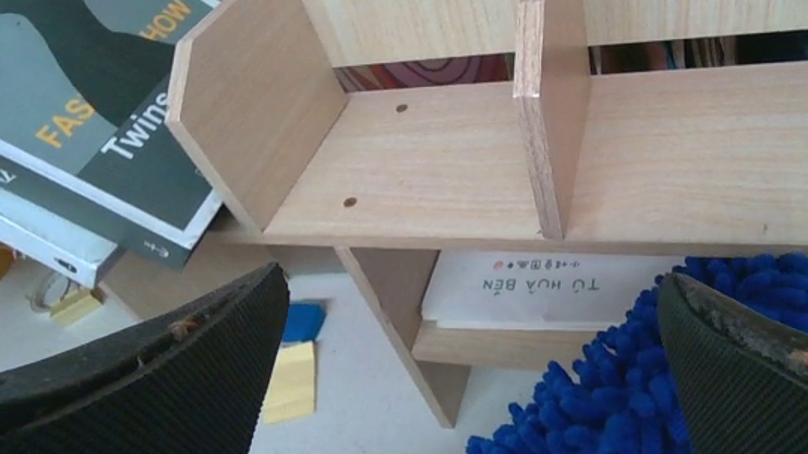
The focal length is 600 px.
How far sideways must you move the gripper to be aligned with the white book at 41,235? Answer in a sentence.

The arm's lateral step to align the jaws with the white book at 41,235 is 243mm left.

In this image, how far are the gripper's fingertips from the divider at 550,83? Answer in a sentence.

The distance from the fingertips to the divider at 550,83 is 140mm.

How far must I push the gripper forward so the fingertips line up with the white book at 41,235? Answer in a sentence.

To be level with the white book at 41,235, the gripper must still advance 116mm.

